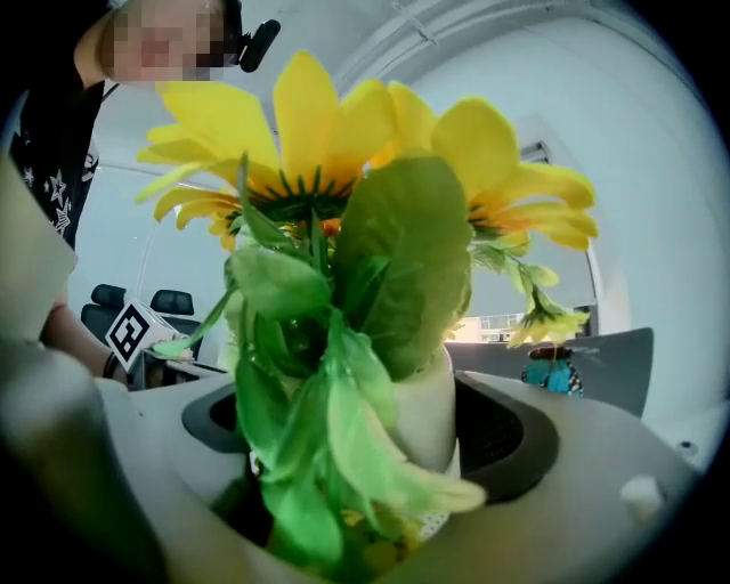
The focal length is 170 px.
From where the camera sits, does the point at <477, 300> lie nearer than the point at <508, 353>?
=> no
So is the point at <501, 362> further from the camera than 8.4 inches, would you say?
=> yes
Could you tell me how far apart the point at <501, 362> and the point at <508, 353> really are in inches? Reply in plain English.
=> Straight line: 1.1 inches.
